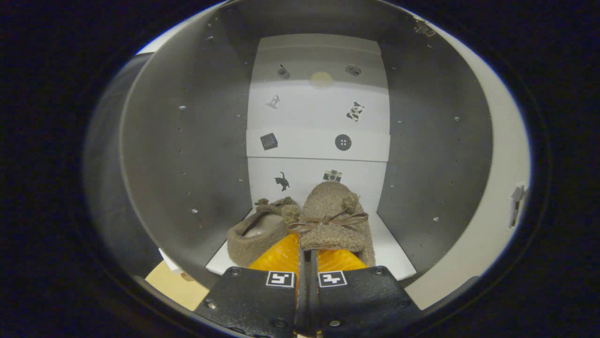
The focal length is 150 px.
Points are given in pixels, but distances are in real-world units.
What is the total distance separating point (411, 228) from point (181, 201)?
36.2 cm

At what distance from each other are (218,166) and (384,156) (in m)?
0.35

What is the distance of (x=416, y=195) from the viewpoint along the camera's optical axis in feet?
0.67

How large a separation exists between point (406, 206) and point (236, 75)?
1.470 ft

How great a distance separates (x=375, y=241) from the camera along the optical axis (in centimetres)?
24.2

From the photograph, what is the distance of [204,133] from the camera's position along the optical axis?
0.602ft

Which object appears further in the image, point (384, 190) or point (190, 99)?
point (384, 190)

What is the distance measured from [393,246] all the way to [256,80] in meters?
0.52

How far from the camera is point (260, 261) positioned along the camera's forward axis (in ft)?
0.28

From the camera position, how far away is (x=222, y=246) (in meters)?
0.20

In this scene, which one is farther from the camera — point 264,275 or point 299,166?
point 299,166

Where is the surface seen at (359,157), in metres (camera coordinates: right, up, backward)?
(0.125, 0.035, -0.328)

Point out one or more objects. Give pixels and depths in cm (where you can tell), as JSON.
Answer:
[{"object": "thin ribbon bow", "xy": [327, 221]}, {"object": "white back panel", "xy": [318, 112], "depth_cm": 31.1}, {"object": "shoe cabinet", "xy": [187, 155], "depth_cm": 15.5}]

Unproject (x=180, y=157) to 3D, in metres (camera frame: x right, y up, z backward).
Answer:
(-0.157, 0.020, -0.142)

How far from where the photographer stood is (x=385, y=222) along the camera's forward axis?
30.4 cm

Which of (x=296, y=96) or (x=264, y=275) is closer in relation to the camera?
(x=264, y=275)

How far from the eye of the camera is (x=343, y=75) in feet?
0.93

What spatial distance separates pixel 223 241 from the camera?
0.22 meters
